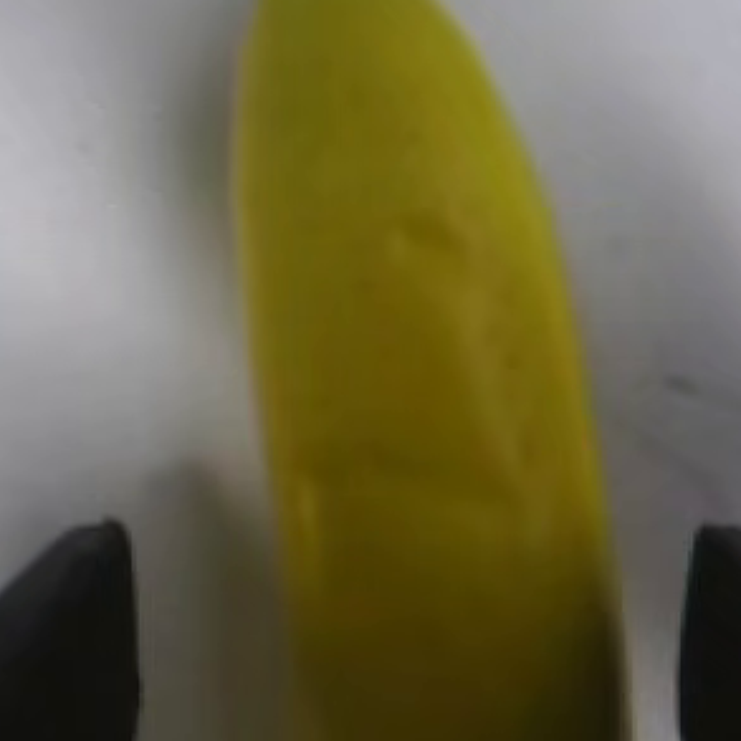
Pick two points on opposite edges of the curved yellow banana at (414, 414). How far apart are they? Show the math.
True size ≈ 3.1 cm
Opposite edges: (264, 426), (590, 400)
Size in the image = sqrt((590 - 264)^2 + (426 - 400)^2) = 327 px
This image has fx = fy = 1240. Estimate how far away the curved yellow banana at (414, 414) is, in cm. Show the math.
Distance = focal length * true size / size in the image = 1240 * 3.1 / 327 = 11.8 cm
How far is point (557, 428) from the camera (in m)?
0.112
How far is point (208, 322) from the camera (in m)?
0.141
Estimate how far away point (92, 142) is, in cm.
13.7
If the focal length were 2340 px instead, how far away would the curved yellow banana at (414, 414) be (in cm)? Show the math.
Distance = focal length * true size / size in the image = 2340 * 3.1 / 327 = 22.2 cm
